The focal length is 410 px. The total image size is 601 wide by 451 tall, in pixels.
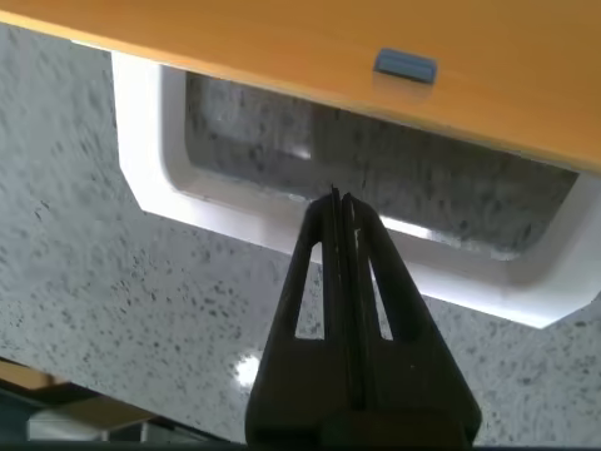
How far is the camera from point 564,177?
13.0cm

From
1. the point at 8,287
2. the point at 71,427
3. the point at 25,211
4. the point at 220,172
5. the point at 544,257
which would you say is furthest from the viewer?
the point at 71,427

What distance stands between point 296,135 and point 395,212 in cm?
4.5

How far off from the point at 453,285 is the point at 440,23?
86mm

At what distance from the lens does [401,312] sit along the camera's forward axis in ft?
0.288

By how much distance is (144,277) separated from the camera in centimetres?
19.1

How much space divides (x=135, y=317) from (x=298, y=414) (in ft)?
0.532

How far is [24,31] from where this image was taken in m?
0.152

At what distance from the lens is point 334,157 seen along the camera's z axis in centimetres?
14.5

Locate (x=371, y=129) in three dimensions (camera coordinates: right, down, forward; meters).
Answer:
(0.024, -0.033, 0.138)

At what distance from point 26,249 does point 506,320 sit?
22.1 cm

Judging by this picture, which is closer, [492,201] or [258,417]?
[258,417]

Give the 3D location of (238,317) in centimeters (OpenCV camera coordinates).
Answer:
(-2.8, 4.3, 18.8)

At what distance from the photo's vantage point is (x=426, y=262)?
5.71 inches

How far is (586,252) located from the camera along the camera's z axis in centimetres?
12.2

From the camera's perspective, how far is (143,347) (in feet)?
0.695

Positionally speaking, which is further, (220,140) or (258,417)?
(220,140)
